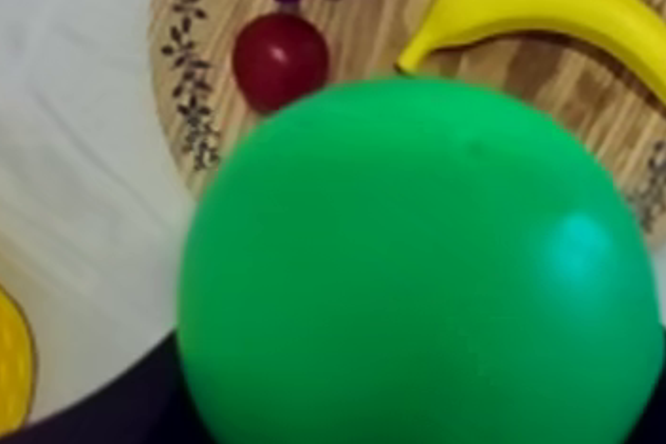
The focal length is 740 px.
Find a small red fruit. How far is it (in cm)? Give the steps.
Position in the image: (283, 50)
Edge pixels: (237, 79), (320, 37)
Size in the image = √((320 - 237)² + (79 - 37)²) = 93 px
Real size ≈ 4.9 cm
Distance from the camera = focal length · real size / size in the image = 740 · 4.9 / 93 = 39.0 cm
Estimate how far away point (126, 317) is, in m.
0.427
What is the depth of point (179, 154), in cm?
41.3
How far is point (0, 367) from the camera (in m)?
0.374
